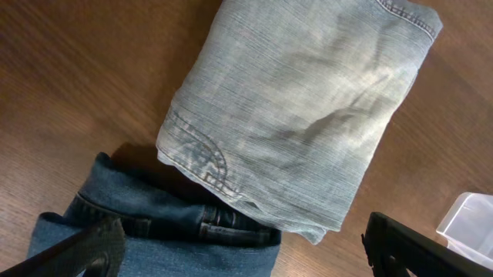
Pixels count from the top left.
1. Does the TCP fall short of the cloth at (291, 93) after 3.5 inches along its heading?
yes
2. lateral/vertical alignment correction for the cloth at (291, 93)
right by 1.4 inches / up by 0.6 inches
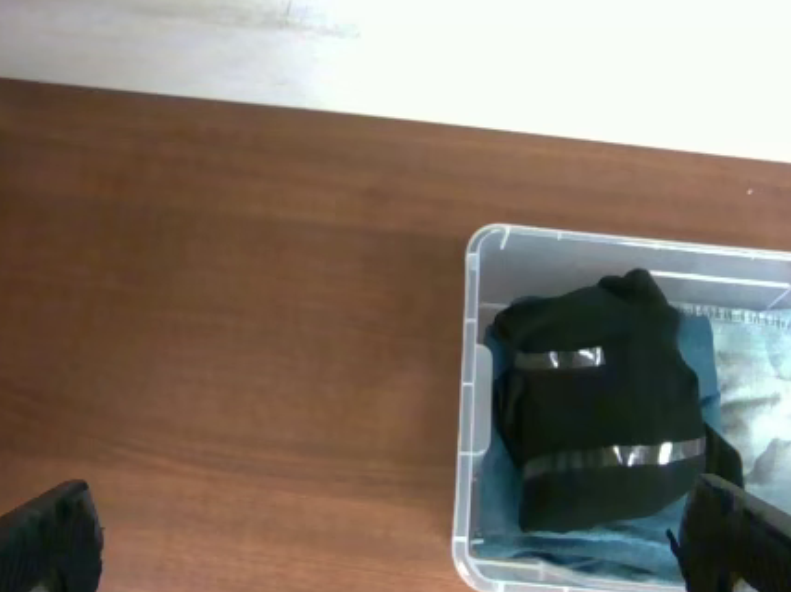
3. Does the TCP fall short of the black garment at (623, 402) after 20 inches along its heading?
no
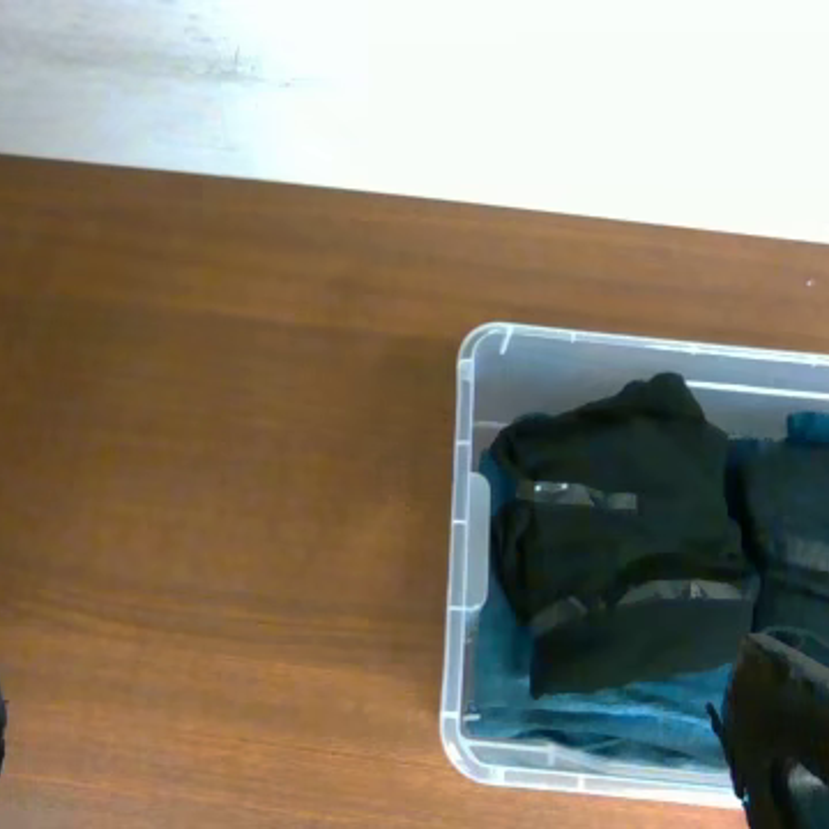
4. Does the TCP fall short of the black garment at (622, 565) after 5 inches along its heading?
yes
